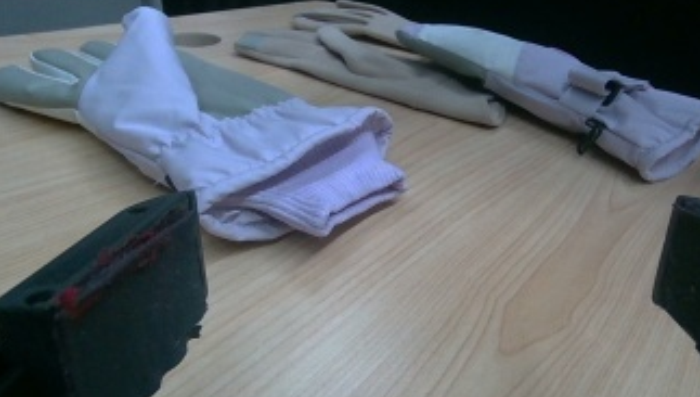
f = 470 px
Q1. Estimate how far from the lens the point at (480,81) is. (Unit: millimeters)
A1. Approx. 362 millimeters.

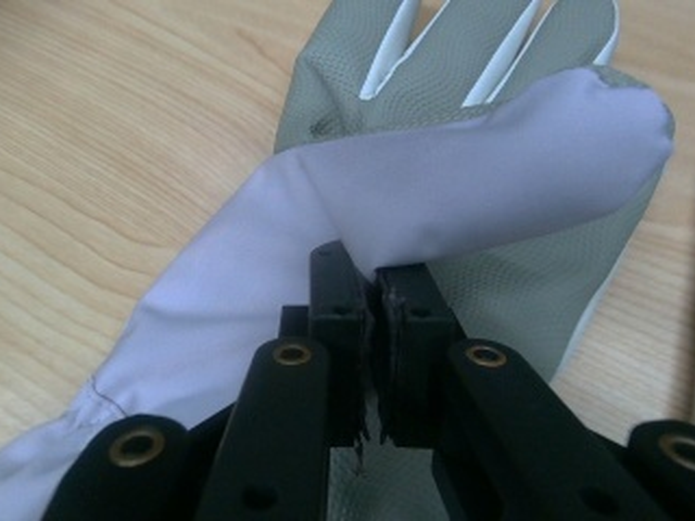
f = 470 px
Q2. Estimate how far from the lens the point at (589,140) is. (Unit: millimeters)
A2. Approx. 67 millimeters.

